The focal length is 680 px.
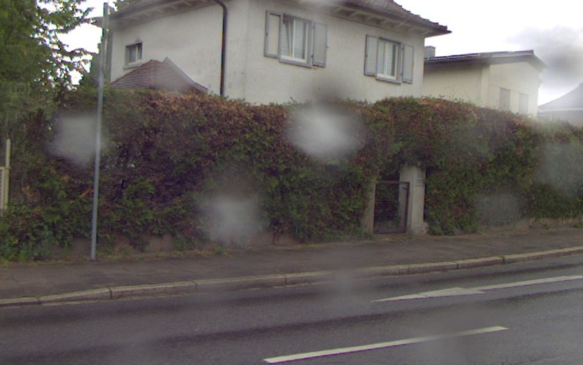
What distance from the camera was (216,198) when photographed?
1198 cm

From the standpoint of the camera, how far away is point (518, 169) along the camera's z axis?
17.3 meters

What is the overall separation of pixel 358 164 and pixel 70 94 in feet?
20.0

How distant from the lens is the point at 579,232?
52.9ft

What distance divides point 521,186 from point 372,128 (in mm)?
6114

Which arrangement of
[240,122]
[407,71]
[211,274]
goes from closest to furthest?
[211,274] → [240,122] → [407,71]

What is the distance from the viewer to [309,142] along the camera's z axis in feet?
42.8

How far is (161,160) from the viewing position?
37.0ft

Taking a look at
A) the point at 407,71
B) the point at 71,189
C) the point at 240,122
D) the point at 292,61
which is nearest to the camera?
the point at 71,189

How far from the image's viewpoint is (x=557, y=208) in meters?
20.0

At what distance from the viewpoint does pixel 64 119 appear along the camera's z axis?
1012 centimetres

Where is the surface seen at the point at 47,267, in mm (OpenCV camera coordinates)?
(-3235, 1083, 8723)

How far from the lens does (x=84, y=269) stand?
8.75 m

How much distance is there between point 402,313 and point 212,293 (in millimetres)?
5152

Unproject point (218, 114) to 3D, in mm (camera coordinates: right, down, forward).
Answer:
(-1276, -1117, 11609)

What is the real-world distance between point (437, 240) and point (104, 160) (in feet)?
21.1

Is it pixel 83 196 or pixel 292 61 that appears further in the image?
pixel 292 61

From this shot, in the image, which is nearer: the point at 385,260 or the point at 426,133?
the point at 385,260

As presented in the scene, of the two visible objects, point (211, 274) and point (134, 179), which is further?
point (134, 179)

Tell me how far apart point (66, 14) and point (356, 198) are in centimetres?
693

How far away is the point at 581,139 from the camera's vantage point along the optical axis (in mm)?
19340

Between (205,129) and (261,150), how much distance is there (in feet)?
3.95

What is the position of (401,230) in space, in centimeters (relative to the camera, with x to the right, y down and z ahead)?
(220, 94, 1423)
